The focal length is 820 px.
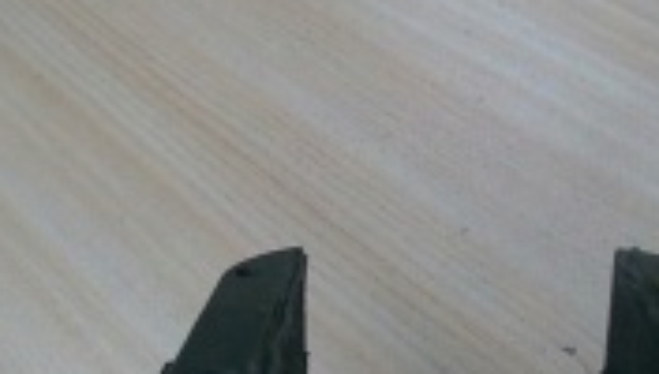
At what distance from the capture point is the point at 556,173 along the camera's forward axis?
6.05 inches

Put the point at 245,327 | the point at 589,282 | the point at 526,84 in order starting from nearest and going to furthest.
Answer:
the point at 245,327, the point at 589,282, the point at 526,84

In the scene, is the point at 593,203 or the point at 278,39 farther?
the point at 278,39

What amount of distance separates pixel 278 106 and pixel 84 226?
49 millimetres

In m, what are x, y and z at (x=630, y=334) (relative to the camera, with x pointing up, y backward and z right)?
(-0.016, -0.087, 0.034)

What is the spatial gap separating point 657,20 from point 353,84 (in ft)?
0.210

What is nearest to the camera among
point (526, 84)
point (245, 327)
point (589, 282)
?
point (245, 327)

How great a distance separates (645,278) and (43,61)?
165mm

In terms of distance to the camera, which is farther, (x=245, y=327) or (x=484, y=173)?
(x=484, y=173)

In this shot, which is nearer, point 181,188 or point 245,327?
point 245,327

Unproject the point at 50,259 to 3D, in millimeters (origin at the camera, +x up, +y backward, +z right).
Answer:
(-16, -177, -59)

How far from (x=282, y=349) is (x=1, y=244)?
0.121m

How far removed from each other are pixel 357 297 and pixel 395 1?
71 mm

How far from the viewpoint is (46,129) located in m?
0.197

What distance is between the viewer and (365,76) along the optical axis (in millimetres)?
178

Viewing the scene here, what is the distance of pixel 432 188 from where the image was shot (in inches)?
6.28

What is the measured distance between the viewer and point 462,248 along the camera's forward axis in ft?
0.496

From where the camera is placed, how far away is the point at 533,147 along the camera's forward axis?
0.158 meters

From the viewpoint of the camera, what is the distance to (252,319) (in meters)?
0.081

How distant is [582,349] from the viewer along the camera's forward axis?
13.5cm

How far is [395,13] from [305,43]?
21 mm

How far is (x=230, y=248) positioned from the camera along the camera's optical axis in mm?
166

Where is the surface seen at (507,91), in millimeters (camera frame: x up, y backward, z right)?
(19, -166, 37)
